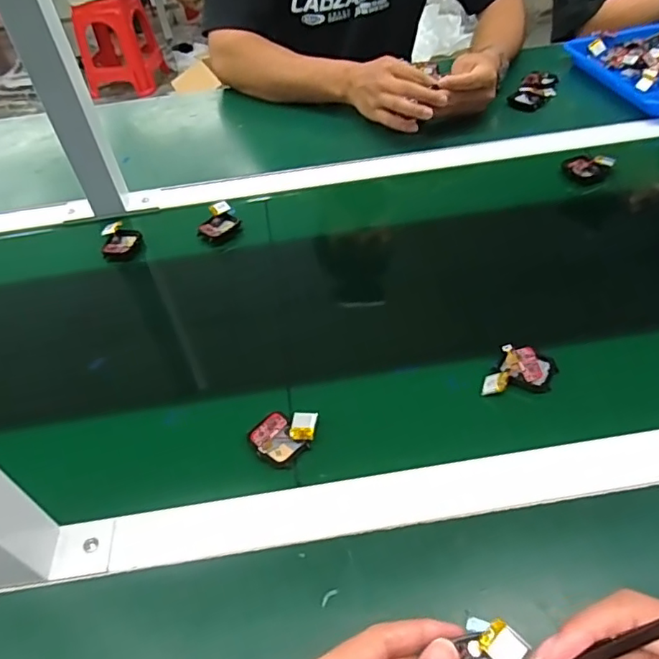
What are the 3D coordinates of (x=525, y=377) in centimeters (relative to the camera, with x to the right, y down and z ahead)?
(16.2, 4.0, 45.5)

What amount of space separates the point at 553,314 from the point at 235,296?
114.0cm

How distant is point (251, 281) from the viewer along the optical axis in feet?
3.406

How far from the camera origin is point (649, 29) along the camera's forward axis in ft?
2.795

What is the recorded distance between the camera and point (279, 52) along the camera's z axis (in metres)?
0.798

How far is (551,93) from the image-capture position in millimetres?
796

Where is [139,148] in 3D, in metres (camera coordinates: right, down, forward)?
(-0.274, -0.261, 0.792)

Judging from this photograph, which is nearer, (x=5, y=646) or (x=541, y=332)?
(x=5, y=646)

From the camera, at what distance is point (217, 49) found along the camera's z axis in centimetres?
85.6

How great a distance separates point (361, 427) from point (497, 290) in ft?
4.204

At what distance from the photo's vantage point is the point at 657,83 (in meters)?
0.775

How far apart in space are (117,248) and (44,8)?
238mm

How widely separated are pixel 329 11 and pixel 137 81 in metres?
2.009

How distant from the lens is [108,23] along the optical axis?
246.4cm

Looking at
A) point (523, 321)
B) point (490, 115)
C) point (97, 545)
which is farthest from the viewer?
point (523, 321)

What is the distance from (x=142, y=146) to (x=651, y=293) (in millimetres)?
1545

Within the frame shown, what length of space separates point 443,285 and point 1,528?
1.363 metres

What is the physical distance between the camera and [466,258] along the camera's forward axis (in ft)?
5.095

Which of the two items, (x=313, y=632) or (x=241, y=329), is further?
(x=241, y=329)

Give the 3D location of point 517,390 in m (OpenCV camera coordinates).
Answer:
(0.156, 0.051, 0.455)

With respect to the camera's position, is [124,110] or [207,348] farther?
[207,348]

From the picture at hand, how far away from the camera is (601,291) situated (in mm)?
1693

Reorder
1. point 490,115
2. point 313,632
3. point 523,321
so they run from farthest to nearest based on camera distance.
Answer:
1. point 523,321
2. point 490,115
3. point 313,632
